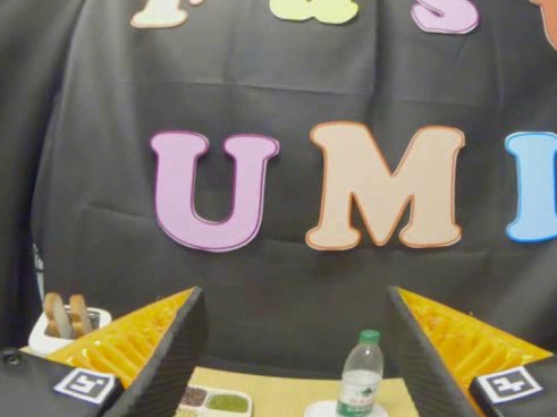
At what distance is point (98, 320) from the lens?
0.56 m

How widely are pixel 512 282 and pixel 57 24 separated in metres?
1.43

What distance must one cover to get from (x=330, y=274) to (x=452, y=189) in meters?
0.34

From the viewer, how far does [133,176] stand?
0.83 metres

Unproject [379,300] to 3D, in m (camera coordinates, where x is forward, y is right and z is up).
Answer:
(0.763, 0.211, -0.236)

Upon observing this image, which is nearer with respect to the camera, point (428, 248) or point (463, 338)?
point (463, 338)

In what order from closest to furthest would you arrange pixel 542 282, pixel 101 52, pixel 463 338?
pixel 463 338
pixel 542 282
pixel 101 52

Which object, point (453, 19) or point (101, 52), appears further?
point (101, 52)

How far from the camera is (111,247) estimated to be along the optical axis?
822 millimetres

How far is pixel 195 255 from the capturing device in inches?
31.80

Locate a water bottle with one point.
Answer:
(361,377)

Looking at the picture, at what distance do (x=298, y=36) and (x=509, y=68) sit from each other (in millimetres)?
550

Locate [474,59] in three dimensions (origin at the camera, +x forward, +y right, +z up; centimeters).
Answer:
(75.4, 48.6, 40.7)

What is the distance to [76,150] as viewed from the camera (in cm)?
82.5

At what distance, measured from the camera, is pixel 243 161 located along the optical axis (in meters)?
0.80

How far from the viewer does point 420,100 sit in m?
0.77

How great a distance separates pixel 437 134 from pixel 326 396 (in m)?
0.68

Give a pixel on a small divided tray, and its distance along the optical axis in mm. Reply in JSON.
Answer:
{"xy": [211, 407], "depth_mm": 545}

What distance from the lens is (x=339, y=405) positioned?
51.3 cm
